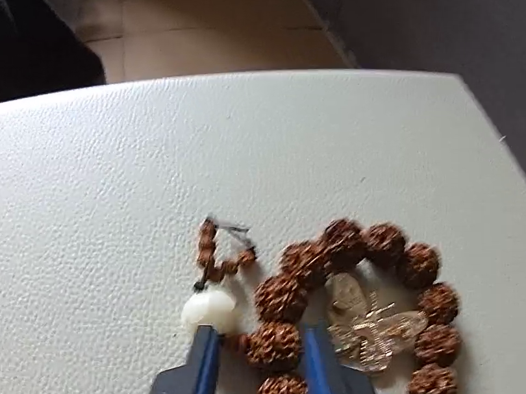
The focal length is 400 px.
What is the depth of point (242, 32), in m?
0.944
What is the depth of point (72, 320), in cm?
13.0
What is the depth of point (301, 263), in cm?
14.1
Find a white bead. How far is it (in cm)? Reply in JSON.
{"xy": [209, 307], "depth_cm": 13.1}
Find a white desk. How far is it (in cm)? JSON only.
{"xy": [49, 198], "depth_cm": 15.0}
